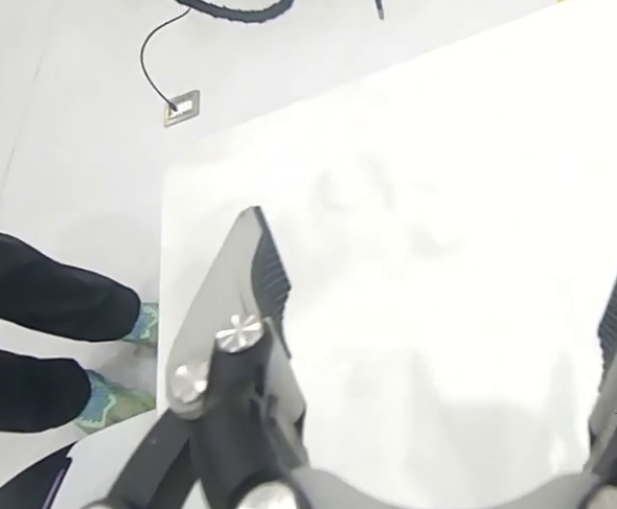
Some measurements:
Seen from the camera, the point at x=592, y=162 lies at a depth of 0.335m.
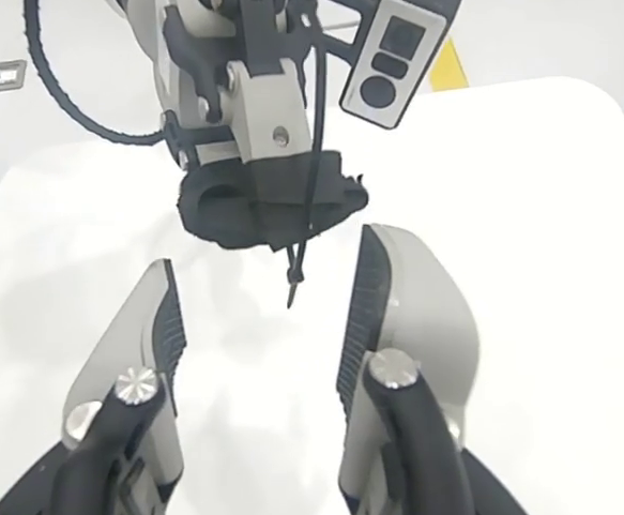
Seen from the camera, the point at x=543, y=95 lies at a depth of 0.503m.
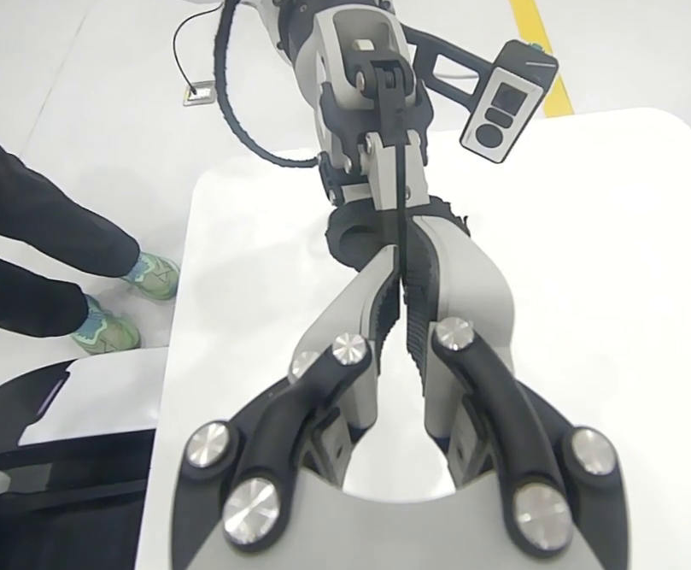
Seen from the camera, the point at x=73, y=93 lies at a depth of 1.638m.
